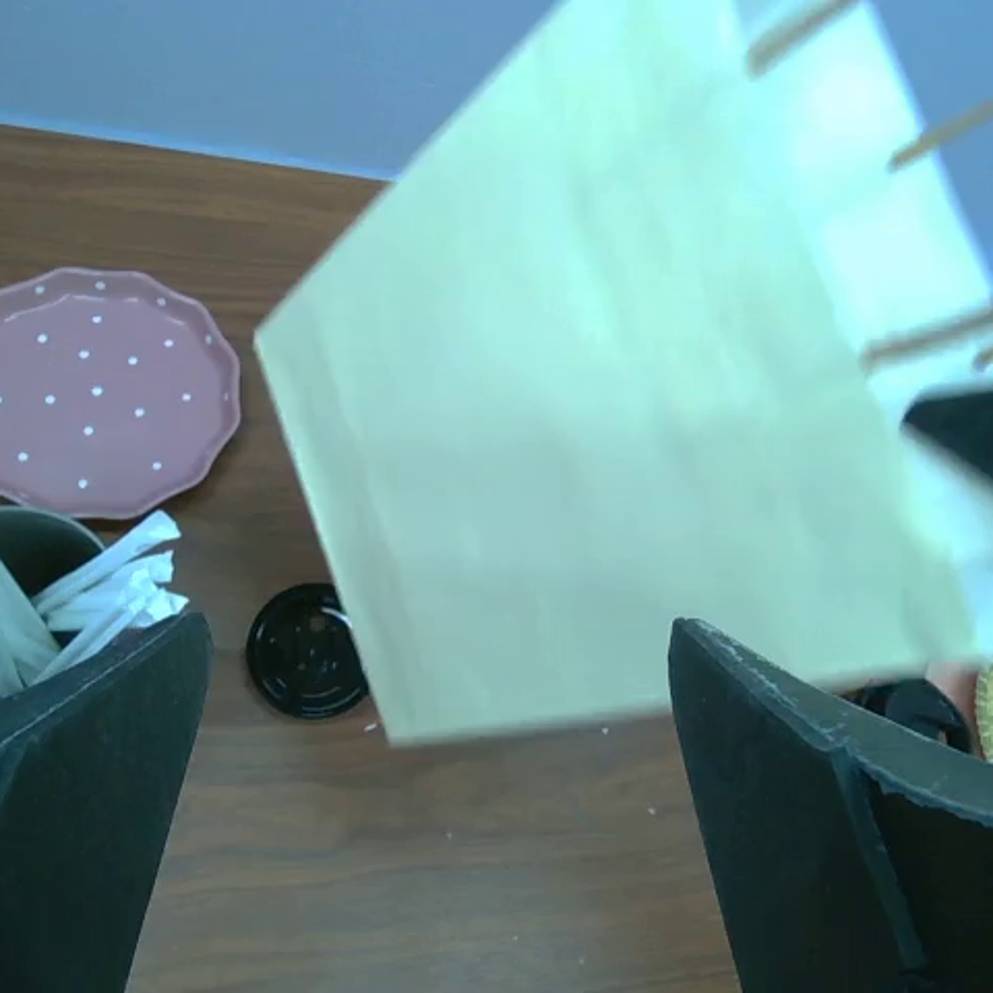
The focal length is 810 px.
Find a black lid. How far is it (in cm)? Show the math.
Position in the image: (305, 663)
Edges: (282, 593), (320, 719)
Span in pixels = √((320 - 282)² + (719 - 593)²) = 132 px
Physical span ≈ 8.7 cm
Distance from the camera = focal length · physical span / span in pixels = 810 · 8.7 / 132 = 53.4 cm
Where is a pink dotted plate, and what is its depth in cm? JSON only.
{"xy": [87, 383], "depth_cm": 57.0}
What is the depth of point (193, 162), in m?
0.67
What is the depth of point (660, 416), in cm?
24.1
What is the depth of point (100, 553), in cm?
39.6
